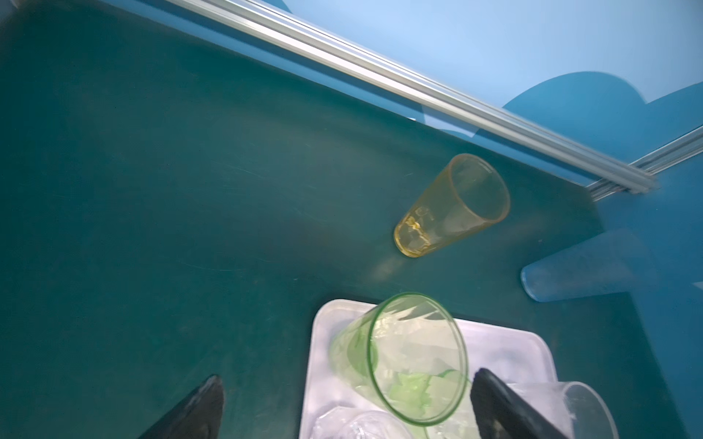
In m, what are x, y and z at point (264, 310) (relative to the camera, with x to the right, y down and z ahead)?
(-0.093, 0.083, 0.278)

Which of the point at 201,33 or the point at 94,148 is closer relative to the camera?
the point at 94,148

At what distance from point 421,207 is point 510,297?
0.250 metres

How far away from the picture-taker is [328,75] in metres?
0.425

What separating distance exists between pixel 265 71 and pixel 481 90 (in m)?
0.379

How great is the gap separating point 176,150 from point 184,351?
8.80 inches

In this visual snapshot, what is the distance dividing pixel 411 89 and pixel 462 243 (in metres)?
0.258

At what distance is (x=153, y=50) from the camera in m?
0.347

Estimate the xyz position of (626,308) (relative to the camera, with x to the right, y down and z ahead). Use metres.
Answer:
(0.582, 0.147, 0.509)

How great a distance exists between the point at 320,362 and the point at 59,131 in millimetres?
376

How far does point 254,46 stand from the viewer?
0.395 metres

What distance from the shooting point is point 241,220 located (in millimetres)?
304

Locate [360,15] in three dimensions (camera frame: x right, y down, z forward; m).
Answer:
(0.020, -0.304, 0.367)

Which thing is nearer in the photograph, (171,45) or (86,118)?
(86,118)

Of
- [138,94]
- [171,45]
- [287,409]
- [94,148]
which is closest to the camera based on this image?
[287,409]

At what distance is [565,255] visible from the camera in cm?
37.6

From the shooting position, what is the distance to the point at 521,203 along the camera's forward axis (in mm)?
512

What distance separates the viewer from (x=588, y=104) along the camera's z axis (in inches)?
17.53

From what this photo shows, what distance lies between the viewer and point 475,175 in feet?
0.945

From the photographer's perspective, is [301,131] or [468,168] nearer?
[468,168]

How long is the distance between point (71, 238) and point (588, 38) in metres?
0.700

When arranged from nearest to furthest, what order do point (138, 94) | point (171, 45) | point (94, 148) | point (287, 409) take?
point (287, 409) < point (94, 148) < point (138, 94) < point (171, 45)

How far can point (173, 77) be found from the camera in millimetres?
343
